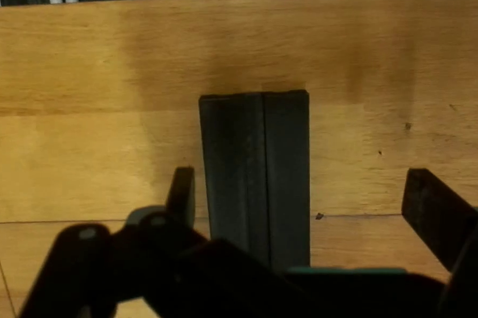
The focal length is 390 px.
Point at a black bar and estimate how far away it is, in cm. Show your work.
Location: (285, 105)
Opposite edges: (266, 181), (309, 180)
Apparent size = √((309 - 266)² + (181 - 180)²) = 43 px
Physical size ≈ 2.6 cm
Depth = focal length × physical size / apparent size = 390 × 2.6 / 43 = 23.6 cm
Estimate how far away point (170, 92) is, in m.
0.245
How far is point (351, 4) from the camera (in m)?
0.225
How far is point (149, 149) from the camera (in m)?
0.256
